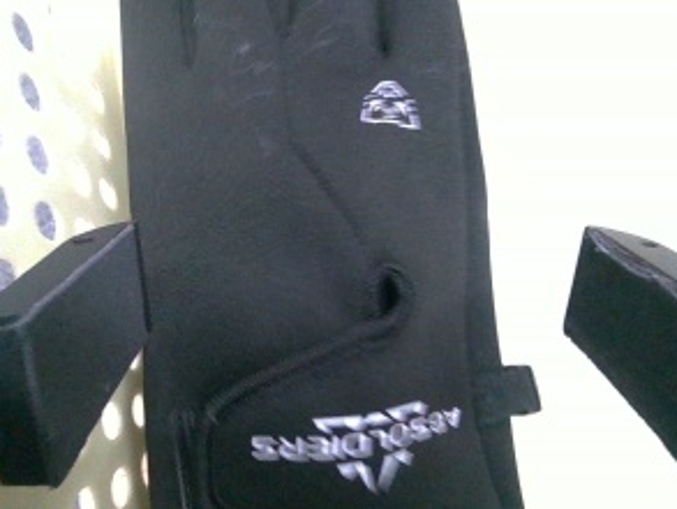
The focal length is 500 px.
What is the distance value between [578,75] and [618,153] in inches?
1.28

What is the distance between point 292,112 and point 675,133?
0.15m

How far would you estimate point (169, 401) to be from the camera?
115 millimetres

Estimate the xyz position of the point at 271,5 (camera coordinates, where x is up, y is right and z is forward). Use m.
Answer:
(0.066, -0.018, 0.134)

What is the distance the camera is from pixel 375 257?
11.9cm

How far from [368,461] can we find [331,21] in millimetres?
110

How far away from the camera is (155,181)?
0.410 ft

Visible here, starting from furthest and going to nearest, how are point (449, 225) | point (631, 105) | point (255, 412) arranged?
point (631, 105)
point (449, 225)
point (255, 412)

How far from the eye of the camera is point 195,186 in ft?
0.40

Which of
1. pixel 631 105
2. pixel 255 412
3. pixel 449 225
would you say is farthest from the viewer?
pixel 631 105

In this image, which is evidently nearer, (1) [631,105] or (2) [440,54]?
(2) [440,54]

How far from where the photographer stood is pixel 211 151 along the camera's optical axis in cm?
12.4

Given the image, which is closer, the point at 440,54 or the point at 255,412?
the point at 255,412

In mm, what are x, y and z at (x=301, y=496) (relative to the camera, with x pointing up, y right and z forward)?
(-52, -8, 107)

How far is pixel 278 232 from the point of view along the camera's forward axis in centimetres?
11.9

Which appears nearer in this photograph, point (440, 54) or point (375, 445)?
point (375, 445)

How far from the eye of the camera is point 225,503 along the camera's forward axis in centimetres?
10.7

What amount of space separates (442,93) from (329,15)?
3.7 centimetres

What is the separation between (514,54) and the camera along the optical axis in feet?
0.61

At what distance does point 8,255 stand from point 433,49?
0.375 ft

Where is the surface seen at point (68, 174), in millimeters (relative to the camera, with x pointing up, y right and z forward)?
(20, -68, 124)

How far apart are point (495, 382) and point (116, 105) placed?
0.454 ft

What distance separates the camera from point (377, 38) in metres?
0.14
